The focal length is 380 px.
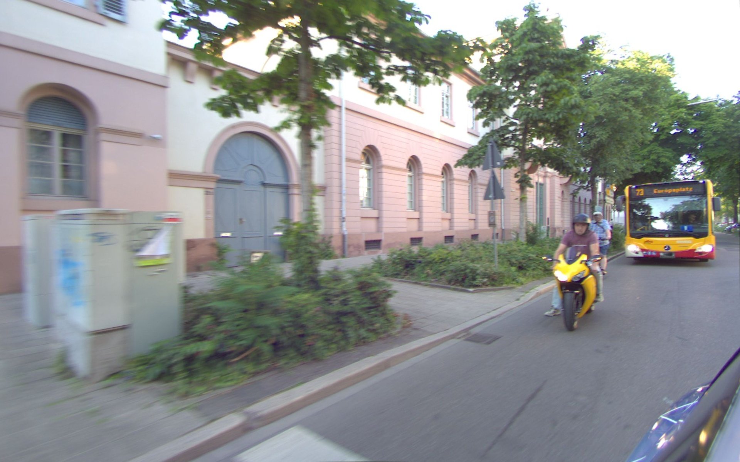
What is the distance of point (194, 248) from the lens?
32.7 feet

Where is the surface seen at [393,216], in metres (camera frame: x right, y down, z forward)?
(1.17, -0.39, 15.94)

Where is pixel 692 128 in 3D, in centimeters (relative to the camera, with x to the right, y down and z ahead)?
(2472, -718, 2894)

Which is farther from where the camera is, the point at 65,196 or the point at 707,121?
the point at 707,121

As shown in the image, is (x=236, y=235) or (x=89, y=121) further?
(x=236, y=235)

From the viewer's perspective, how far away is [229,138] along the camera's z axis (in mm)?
11065

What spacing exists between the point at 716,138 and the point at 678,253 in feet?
74.8

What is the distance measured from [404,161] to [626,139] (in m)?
11.5

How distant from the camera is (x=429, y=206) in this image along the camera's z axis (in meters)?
18.2

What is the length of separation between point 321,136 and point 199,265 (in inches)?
248

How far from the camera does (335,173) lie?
13.4 metres

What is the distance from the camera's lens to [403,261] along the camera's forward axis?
10.3 m

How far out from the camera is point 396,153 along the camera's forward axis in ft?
53.0

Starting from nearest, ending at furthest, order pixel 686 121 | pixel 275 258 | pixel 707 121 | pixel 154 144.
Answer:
pixel 275 258, pixel 154 144, pixel 707 121, pixel 686 121

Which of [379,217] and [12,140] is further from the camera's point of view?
[379,217]

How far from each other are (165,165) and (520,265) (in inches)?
378

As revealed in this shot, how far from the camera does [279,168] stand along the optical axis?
486 inches

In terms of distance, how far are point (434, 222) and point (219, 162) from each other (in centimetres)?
1080

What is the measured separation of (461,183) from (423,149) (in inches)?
154

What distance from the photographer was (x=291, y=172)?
41.2 feet

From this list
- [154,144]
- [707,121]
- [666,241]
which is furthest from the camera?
[707,121]

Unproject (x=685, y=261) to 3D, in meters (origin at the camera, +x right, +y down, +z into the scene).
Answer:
(11.90, 1.23, 14.19)

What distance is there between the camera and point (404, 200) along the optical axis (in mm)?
16565
